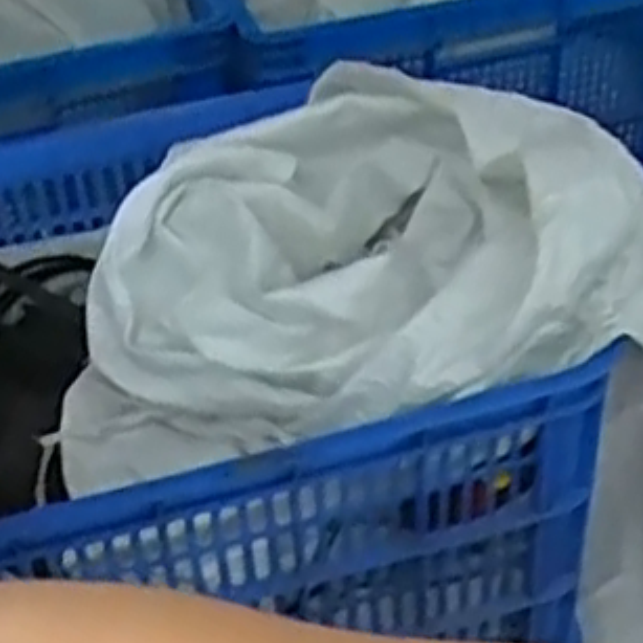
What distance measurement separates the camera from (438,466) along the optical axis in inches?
29.95

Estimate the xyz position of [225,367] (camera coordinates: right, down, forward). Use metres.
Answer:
(-0.058, 0.028, 0.775)

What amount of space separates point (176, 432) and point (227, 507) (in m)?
0.09

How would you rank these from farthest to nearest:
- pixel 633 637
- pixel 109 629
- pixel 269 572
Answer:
pixel 633 637
pixel 269 572
pixel 109 629

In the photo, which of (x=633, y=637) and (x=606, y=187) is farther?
(x=633, y=637)

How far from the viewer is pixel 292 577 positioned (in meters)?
0.78

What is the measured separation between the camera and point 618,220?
758 mm

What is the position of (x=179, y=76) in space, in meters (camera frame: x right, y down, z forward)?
(-0.144, -0.247, 1.307)

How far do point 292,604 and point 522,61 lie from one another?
74.2 cm

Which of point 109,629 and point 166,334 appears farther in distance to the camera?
point 166,334

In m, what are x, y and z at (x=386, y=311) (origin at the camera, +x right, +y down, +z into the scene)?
(0.039, -0.006, 0.788)

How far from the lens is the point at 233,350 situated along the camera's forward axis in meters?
0.77

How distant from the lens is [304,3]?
1.39 metres

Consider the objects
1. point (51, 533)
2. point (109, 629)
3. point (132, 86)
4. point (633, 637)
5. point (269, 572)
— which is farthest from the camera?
point (132, 86)

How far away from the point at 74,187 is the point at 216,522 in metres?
0.34

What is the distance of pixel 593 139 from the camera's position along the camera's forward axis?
2.590 ft

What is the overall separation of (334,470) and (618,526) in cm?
49.0

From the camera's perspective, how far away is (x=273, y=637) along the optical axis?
36.0 cm

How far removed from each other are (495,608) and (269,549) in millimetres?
171

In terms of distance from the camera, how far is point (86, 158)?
0.97 m

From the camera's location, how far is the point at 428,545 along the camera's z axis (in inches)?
31.93

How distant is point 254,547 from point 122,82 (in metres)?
0.68

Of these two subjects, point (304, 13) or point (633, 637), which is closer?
point (633, 637)
